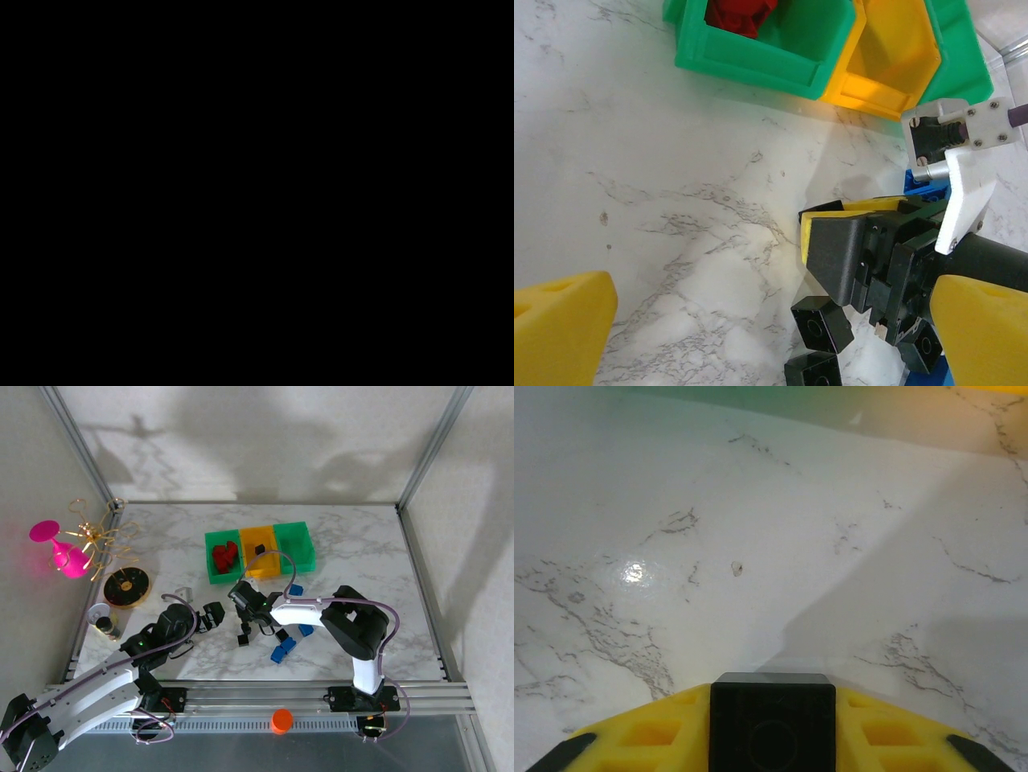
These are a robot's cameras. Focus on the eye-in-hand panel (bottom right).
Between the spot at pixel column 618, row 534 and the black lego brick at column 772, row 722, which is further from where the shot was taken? spot at pixel column 618, row 534
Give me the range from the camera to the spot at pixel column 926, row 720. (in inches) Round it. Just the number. 3
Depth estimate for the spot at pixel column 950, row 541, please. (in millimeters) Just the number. 106
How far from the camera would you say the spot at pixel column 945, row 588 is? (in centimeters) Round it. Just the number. 10
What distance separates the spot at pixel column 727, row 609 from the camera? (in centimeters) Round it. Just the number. 11
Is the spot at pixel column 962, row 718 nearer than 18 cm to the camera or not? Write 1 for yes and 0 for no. 1
